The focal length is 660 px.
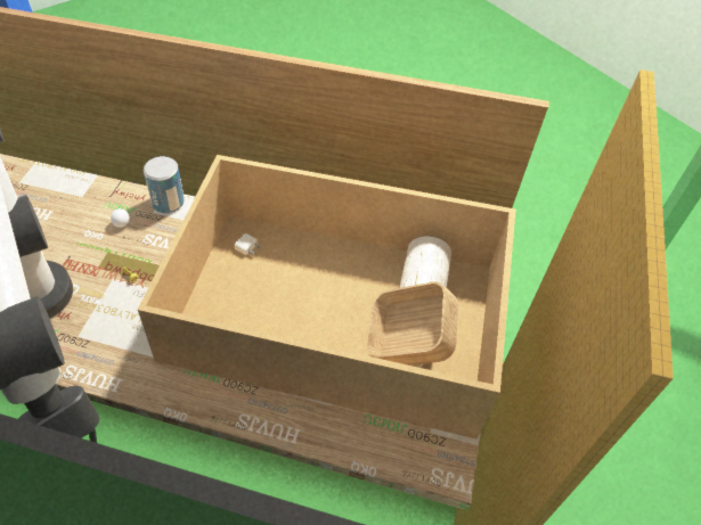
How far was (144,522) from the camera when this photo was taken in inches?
23.34

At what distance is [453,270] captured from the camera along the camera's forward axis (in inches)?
54.63

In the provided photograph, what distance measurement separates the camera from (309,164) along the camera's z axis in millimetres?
1647

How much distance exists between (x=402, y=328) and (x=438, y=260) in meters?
0.18

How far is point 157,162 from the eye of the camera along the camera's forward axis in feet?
4.57

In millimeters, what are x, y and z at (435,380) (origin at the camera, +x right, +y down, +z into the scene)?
(133, 185, 1040)

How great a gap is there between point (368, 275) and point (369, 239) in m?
0.09

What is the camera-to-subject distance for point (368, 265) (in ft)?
4.54

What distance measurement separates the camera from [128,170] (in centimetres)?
183.2

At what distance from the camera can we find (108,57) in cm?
153.7

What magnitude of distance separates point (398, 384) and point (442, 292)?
0.19 meters

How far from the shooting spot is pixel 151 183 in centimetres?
137.8

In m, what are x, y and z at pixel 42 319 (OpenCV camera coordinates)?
(-0.406, 0.075, 0.838)

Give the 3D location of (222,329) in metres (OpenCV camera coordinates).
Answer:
(-0.210, 0.111, 1.066)

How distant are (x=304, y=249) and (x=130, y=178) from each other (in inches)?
29.03

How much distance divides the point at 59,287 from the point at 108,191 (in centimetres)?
30.7

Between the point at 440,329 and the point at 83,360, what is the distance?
66.2cm

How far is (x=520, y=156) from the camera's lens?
1478 mm
